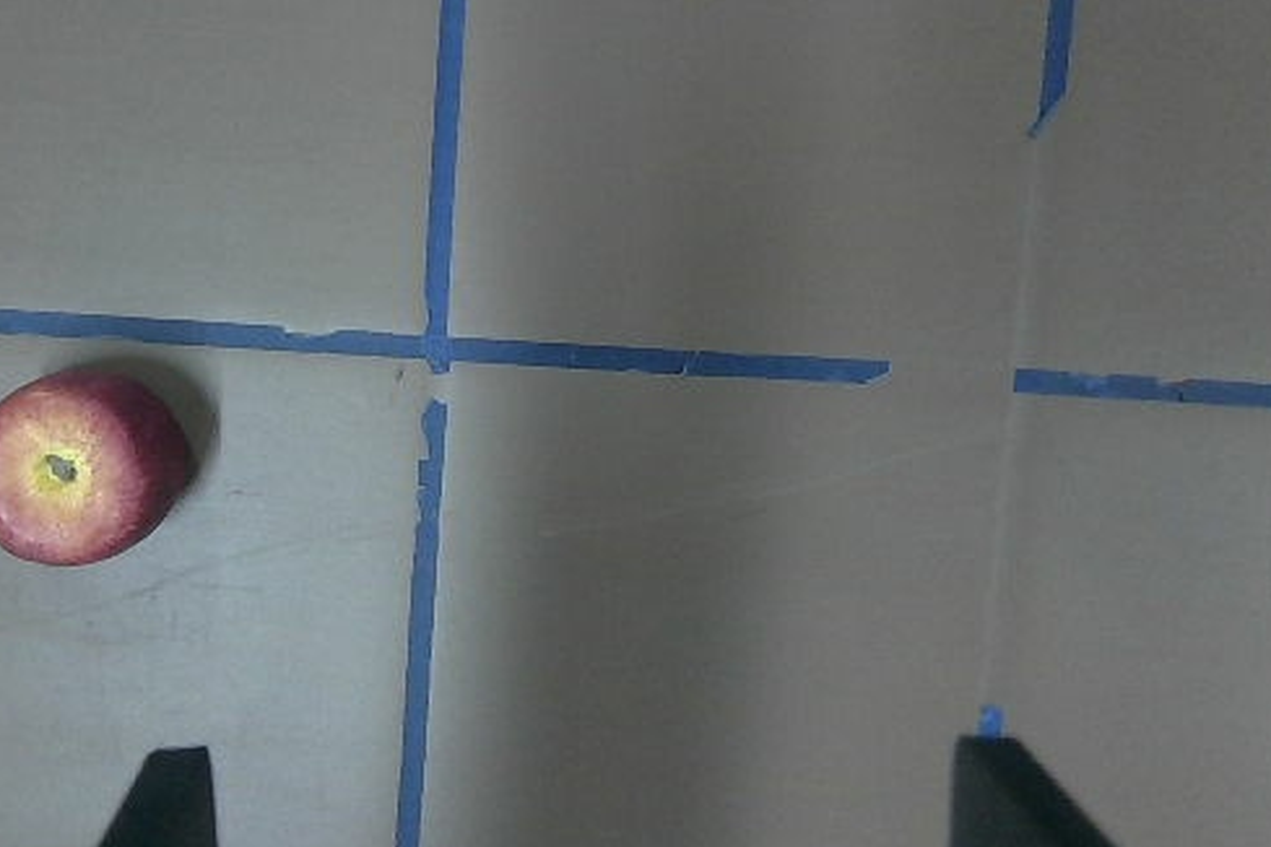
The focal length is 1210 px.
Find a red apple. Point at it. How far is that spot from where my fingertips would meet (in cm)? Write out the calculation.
Where the fingertips would meet: pixel (576, 766), depth ~ 16.0 cm
Red apple: pixel (79, 461), depth ~ 44.0 cm
Ahead = object depth - fingertip depth = 44.0 - 16.0 = 28.0 cm
Right of the fingertips ~ -16.0 cm
Down from the fingertips ~ -1.1 cm
Distance = sqrt(ahead**2 + right**2 + down**2) = sqrt(28.0**2 + (-16.0)**2 + (-1.1)**2) = 32.3 cm
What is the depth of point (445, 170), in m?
0.49
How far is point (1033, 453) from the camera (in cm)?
49.5
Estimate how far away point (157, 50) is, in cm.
48.5
